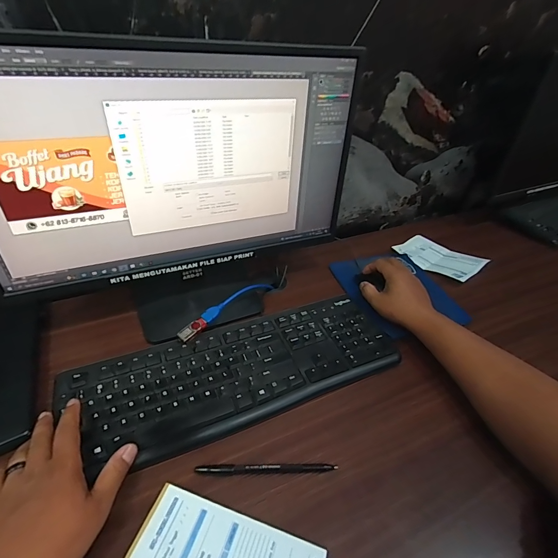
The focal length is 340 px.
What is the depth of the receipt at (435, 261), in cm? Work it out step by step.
Endpoints: (395, 245), (476, 274)
True size ≈ 17.9 cm
Apparent size = √((476 − 395)² + (274 − 245)²) = 86 px
Depth = focal length × true size ÷ apparent size = 340 × 17.9 ÷ 86 = 70.8 cm
